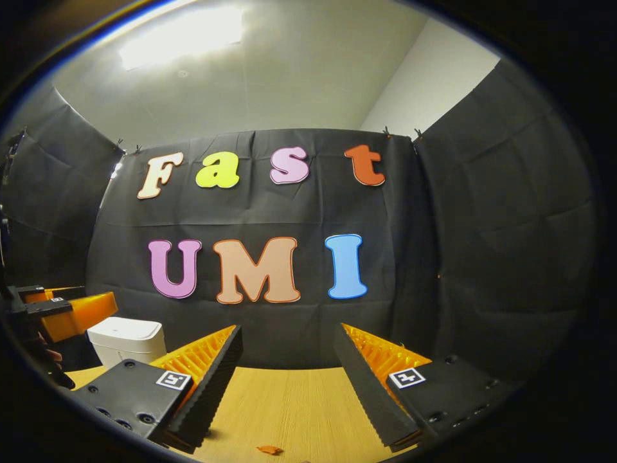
Depth-wise, which is further back, the surface at (437, 254) or the surface at (276, 293)? Format: JSON
=> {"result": "surface at (437, 254)"}
Check: the surface at (177, 110) nearer than 100 cm to camera? Format: JSON
=> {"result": false}
Where along the depth axis is the surface at (330, 95), counting from the camera (centimeters)? Format: JSON
=> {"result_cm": 210.5}
I want to know how far the surface at (238, 257) is from the camera. Answer in centimeters. Format: JSON
=> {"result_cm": 82.5}
Tell me how far into the scene the surface at (318, 109) sits, measured from the camera. Answer in centimeters. Format: JSON
=> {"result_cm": 233.3}
Depth estimate for the surface at (414, 229), please. Answer in centimeters. Format: JSON
=> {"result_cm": 95.2}
